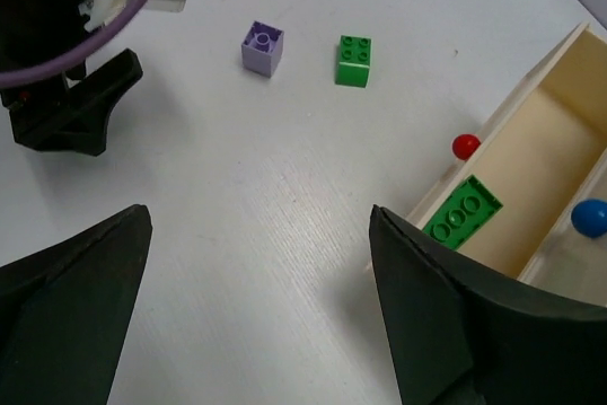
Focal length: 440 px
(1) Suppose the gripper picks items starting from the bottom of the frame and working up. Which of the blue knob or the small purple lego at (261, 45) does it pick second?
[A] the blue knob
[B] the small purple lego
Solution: B
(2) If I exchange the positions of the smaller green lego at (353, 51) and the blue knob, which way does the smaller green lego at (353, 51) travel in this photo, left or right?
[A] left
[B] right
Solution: B
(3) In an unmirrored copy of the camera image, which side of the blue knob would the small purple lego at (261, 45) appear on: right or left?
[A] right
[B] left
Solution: B
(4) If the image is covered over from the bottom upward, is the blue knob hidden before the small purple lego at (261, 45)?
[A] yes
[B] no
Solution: A
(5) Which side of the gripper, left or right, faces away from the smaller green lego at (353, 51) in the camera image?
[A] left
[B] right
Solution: A
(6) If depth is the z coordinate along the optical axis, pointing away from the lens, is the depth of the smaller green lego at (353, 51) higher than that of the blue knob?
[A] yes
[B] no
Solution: A
